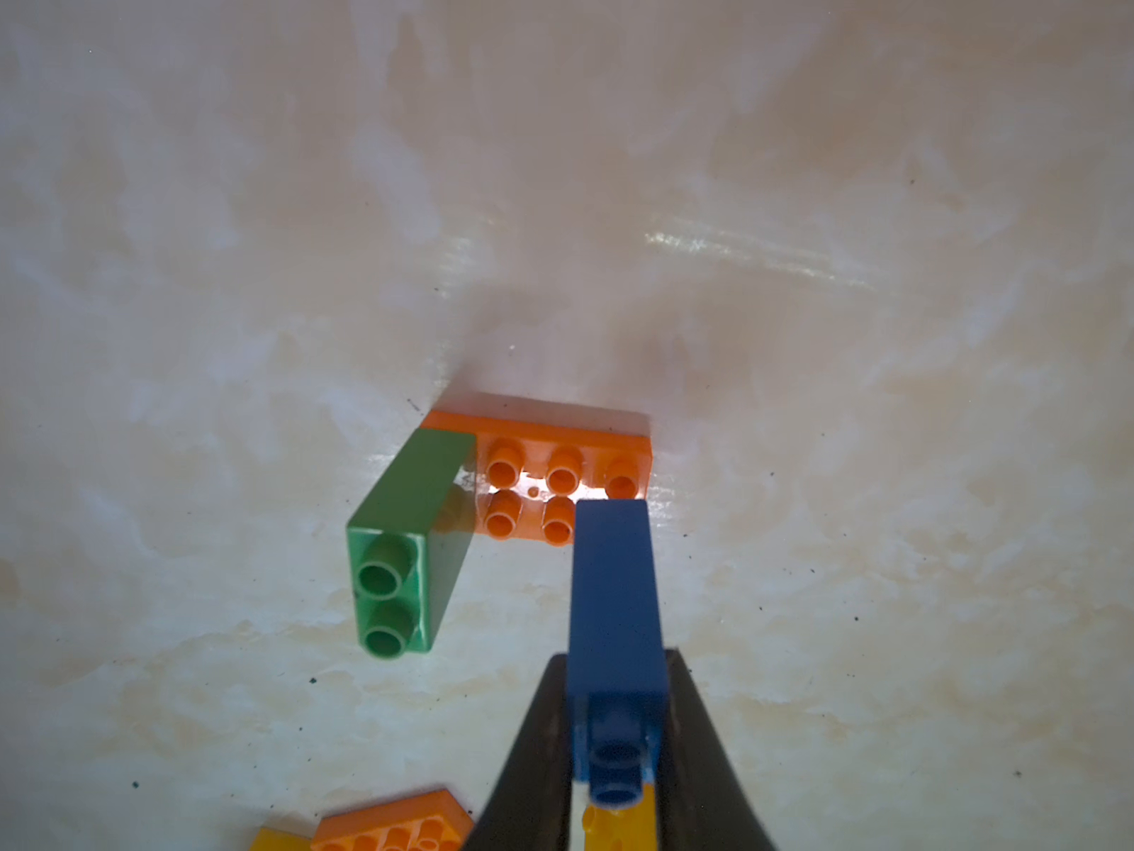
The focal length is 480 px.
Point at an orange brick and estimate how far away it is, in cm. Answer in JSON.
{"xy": [546, 468], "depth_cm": 13.1}
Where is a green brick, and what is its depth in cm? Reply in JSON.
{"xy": [410, 530], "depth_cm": 9.4}
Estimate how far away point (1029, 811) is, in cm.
22.1
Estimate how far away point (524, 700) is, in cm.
18.6
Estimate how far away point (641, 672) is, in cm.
7.3
